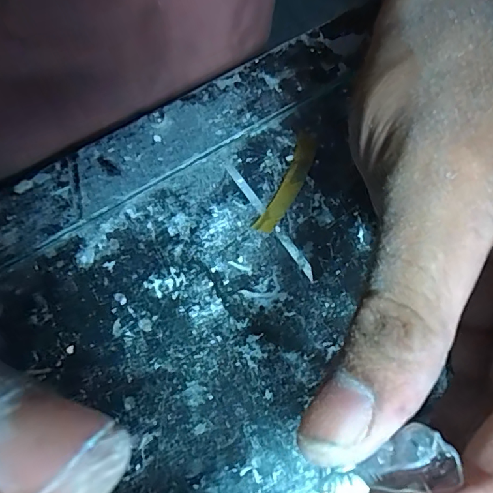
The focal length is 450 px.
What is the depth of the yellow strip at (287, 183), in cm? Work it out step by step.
Edges: (313, 134), (263, 232)
Real size ≈ 4.5 cm
Size in pixels = √((313 − 263)² + (232 − 134)²) = 110 px
Depth = focal length × real size ÷ size in pixels = 450 × 4.5 ÷ 110 = 18.4 cm
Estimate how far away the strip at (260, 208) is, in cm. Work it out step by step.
Edges: (227, 164), (313, 277)
Real size ≈ 5.7 cm
Size in pixels = √((313 − 227)² + (277 − 164)²) = 142 px
Depth = focal length × real size ÷ size in pixels = 450 × 5.7 ÷ 142 = 18.1 cm
